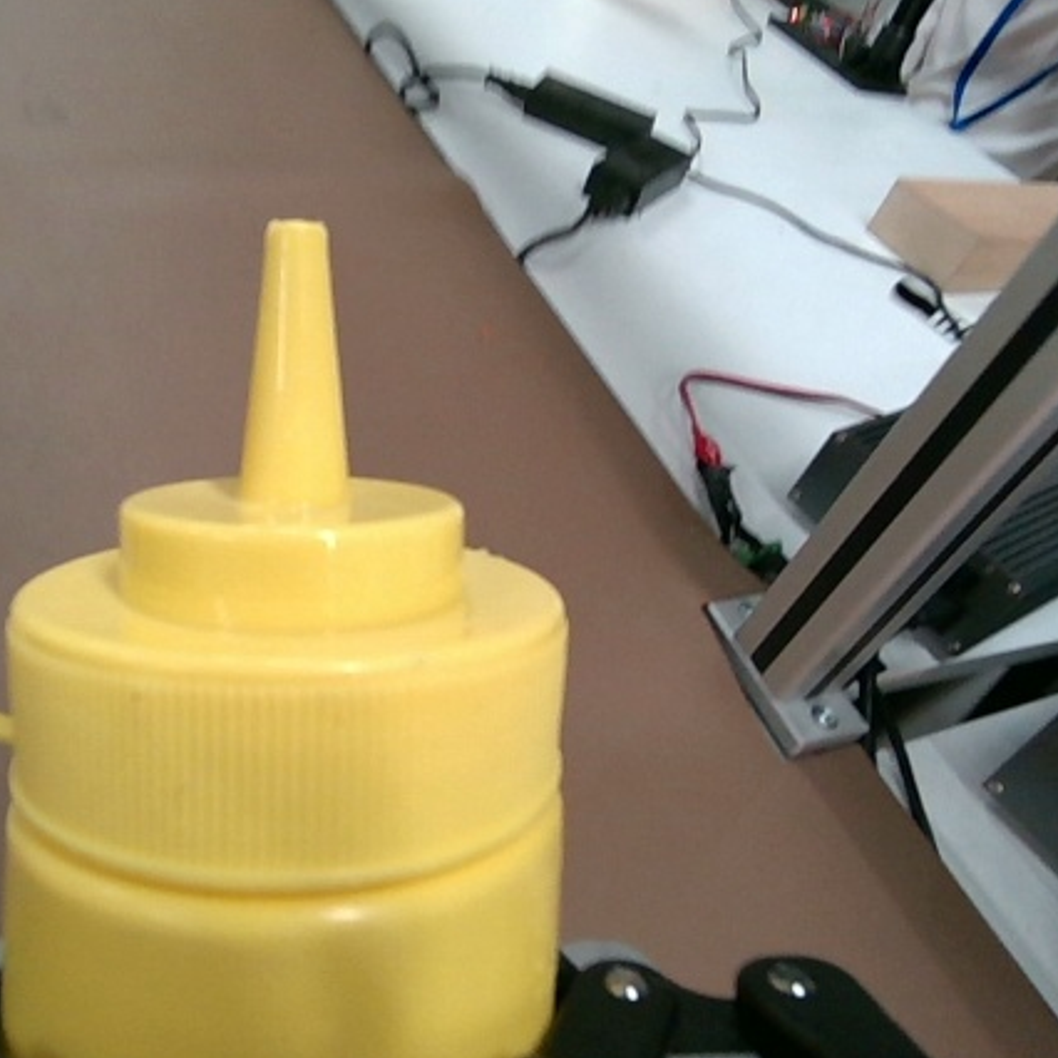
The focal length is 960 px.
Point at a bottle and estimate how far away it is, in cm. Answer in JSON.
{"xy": [279, 920], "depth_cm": 8.0}
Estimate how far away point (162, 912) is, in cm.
8.0
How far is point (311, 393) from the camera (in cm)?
9.5
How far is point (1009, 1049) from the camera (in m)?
0.342
